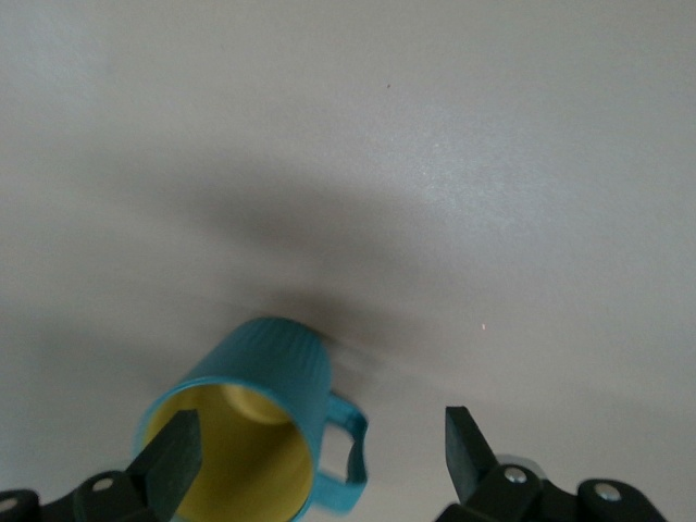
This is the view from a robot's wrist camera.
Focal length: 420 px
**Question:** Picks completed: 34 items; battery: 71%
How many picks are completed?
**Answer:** 34 items

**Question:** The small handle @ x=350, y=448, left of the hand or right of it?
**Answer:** right

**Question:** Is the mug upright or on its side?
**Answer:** On its side

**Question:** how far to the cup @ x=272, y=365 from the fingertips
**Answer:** 55 mm

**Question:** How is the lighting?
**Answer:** Dim and soft, with blurry shadows

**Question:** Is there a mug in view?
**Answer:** Yes, there is.

